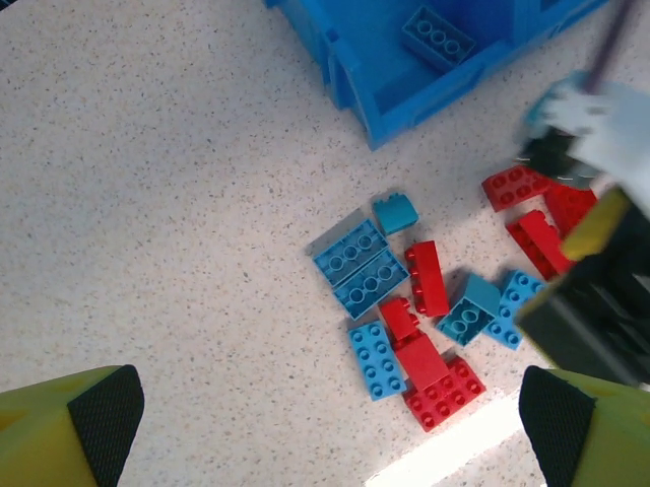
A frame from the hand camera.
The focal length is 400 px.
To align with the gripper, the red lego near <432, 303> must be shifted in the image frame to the left.
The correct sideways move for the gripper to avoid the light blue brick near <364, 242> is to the left.
